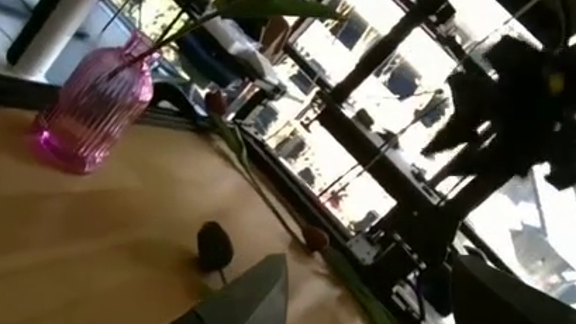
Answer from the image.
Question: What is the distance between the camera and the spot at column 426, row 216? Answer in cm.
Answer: 71.5 cm

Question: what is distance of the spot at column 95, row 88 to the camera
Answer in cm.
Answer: 38.9 cm

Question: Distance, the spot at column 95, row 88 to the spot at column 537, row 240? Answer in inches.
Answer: 142.8 in

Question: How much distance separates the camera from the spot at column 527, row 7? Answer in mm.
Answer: 3031 mm

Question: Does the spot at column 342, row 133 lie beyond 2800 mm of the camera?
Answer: no

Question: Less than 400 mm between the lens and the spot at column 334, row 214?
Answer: no

